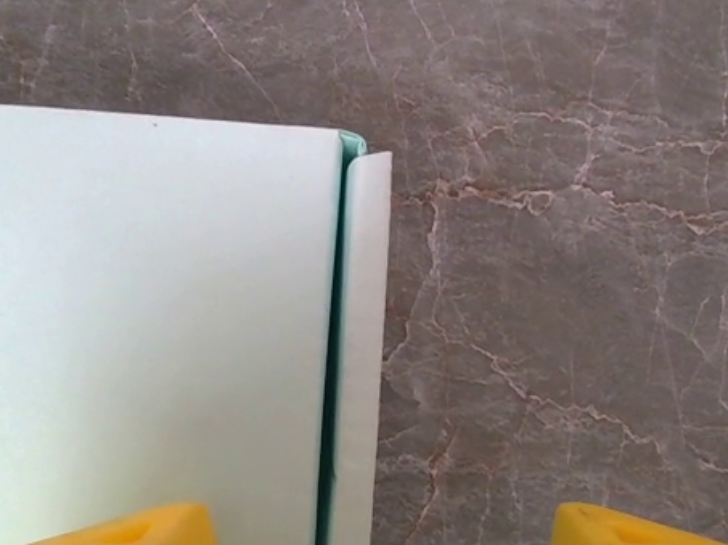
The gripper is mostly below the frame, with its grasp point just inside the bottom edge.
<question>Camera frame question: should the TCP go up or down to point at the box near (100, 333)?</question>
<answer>up</answer>
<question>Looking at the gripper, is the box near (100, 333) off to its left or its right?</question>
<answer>left</answer>
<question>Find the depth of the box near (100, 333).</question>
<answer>approx. 3.9 in</answer>
